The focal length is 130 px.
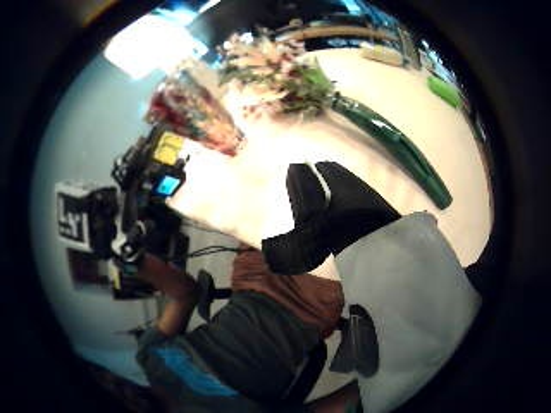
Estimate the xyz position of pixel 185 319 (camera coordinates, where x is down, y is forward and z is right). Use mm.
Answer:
(279, 262, -219)

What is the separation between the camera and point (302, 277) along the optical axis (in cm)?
28.6

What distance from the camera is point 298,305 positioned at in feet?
0.886

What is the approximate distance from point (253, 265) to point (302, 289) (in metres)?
0.155

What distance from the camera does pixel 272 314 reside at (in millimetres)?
255

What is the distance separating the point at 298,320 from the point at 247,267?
206 mm

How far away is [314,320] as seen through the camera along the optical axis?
0.249m

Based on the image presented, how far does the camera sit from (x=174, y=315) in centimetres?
24.8

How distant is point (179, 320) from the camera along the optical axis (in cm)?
24.9

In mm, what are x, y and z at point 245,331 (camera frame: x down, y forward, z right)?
(234, 213, -43)

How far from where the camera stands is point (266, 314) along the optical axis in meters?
0.253

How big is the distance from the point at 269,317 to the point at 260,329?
0.111 ft

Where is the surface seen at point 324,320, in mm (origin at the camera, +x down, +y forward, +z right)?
(250, 247, 138)

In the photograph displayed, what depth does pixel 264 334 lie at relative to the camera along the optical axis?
0.689 feet

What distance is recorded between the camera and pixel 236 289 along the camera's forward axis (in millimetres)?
356
